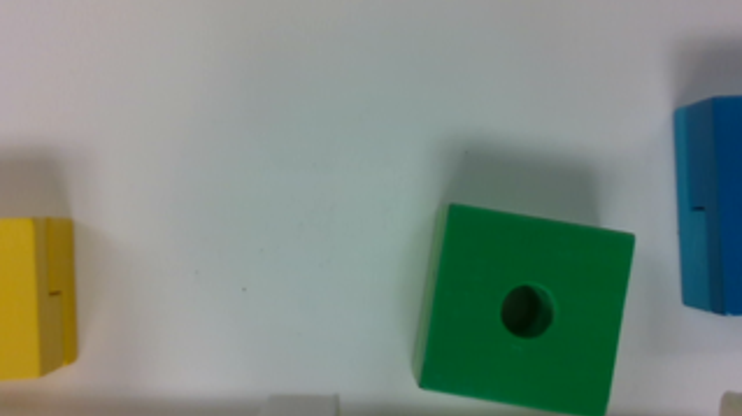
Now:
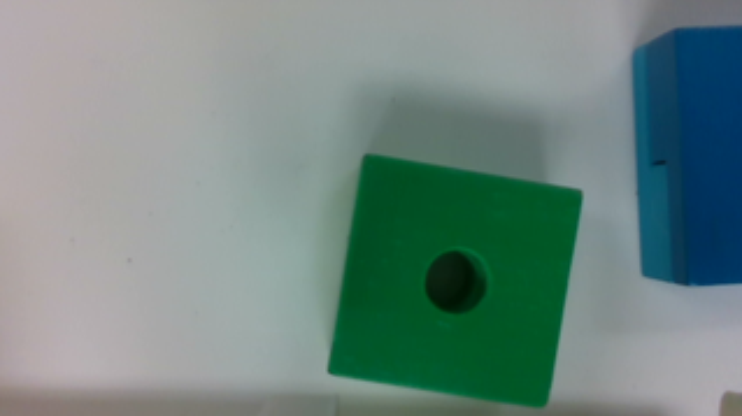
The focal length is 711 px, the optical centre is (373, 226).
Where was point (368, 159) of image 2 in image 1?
[453, 207]
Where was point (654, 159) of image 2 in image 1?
[694, 205]
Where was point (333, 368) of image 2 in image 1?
[424, 383]
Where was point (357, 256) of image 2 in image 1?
[444, 290]
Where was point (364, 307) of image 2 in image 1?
[450, 333]
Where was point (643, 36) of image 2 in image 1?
[681, 99]
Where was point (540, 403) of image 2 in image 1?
[599, 415]
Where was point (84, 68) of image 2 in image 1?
[208, 128]
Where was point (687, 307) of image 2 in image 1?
[722, 332]
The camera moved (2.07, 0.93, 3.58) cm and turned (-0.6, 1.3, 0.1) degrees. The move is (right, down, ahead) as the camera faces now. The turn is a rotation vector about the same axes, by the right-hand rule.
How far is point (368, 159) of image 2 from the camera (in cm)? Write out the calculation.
Same point in image 1: (453, 207)
Lens distortion: small
Without the rotation = (453, 207) rotated by (0.6, -1.3, -0.1) degrees = (437, 199)
Disparity in x = 437 - 368 = 69 px
Pixels from centre = 437 - 373 = 64 px
Depth = (focal length * move right - pixels from centre * move ahead) / disparity = (711 * 2.07 - 64 * 3.58) / 69 = (1471.77 - 229.12) / 69 = 1242.65 / 69 = 18.0 cm
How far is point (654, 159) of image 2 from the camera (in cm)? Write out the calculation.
Same point in image 1: (694, 205)
Lens distortion: small
Without the rotation = (694, 205) rotated by (0.6, -1.3, -0.1) degrees = (675, 197)
Disparity in y = 197 - 159 = 38 px
Pixels from centre = 197 - 226 = -29 px
Depth = (focal length * move down - pixels from centre * move ahead) / disparity = (711 * 0.93 - (-29) * 3.58) / 38 = (661.23 - (-103.82)) / 38 = 765.05 / 38 = 20.1 cm
